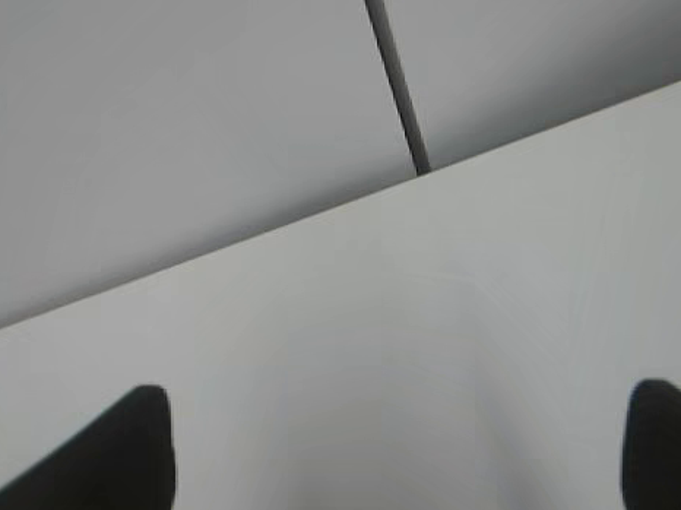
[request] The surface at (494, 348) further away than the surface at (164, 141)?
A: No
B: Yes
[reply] A: No
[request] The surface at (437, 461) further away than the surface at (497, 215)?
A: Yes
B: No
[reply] B: No
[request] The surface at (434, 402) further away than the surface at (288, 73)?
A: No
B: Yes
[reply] A: No
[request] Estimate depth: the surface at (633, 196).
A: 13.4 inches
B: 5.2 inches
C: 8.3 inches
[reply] A: 13.4 inches
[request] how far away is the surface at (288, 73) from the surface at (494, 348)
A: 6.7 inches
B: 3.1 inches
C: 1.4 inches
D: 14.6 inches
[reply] A: 6.7 inches
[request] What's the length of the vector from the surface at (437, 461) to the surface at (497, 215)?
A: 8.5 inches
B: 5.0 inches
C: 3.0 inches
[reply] B: 5.0 inches
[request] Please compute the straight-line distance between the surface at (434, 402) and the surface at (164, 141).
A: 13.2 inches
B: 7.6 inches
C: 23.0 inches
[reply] B: 7.6 inches
